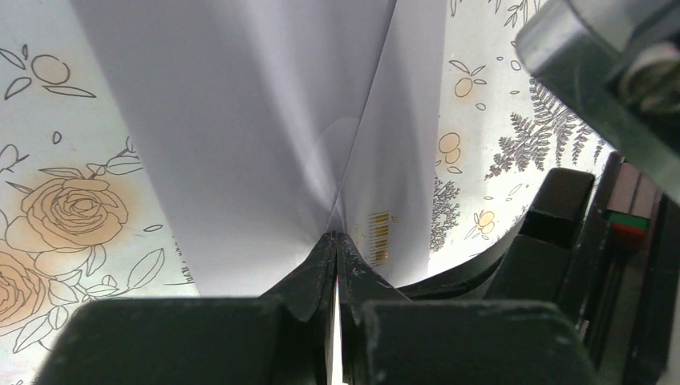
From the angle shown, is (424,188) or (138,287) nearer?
(138,287)

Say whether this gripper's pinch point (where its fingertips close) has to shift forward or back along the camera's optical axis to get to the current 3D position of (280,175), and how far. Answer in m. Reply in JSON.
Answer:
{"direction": "back", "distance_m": 0.021}

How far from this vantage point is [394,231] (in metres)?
0.16

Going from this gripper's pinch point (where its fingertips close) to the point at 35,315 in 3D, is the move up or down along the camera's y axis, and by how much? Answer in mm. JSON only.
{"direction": "down", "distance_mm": 23}

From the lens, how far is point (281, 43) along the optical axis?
0.11m

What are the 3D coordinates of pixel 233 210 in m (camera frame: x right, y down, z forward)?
(-0.040, 0.005, 0.128)

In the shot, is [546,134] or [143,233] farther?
[546,134]

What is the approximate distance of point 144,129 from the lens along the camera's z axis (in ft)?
0.34

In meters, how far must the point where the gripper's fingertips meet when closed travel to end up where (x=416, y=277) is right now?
0.06

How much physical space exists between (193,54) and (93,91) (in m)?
0.03

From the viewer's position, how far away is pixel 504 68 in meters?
0.14

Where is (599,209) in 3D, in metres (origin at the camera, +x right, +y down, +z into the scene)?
(0.059, 0.003, 0.077)

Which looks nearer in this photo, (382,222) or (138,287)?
(138,287)

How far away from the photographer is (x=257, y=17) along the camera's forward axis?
102 millimetres

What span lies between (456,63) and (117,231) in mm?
139

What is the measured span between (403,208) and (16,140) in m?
0.14

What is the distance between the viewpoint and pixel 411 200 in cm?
15.9

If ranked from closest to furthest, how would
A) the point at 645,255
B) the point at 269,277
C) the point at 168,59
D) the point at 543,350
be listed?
the point at 543,350, the point at 645,255, the point at 168,59, the point at 269,277

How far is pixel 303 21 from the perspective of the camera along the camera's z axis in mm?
107

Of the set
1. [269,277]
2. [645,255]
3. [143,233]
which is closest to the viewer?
[645,255]

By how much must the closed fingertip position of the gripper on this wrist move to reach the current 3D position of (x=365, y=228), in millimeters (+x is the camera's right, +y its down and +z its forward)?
(13, -4, 6)

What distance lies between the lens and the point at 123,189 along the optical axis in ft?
0.36

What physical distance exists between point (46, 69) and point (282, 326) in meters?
0.10

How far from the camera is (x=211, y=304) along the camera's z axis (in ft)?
0.11

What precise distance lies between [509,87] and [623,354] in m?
0.12

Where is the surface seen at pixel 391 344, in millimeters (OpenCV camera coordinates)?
(5, 13, 31)
